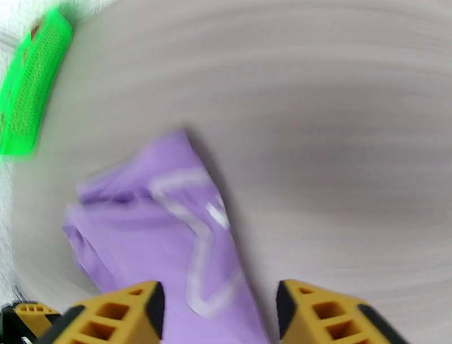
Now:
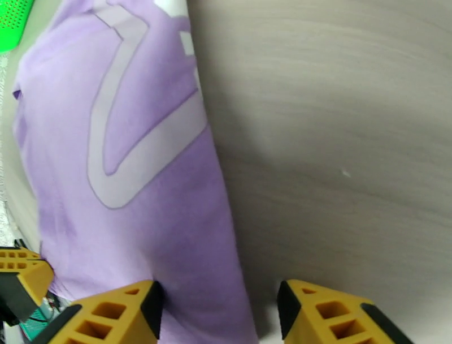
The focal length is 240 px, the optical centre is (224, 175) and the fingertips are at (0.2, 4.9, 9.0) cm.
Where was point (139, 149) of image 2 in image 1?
[220, 291]
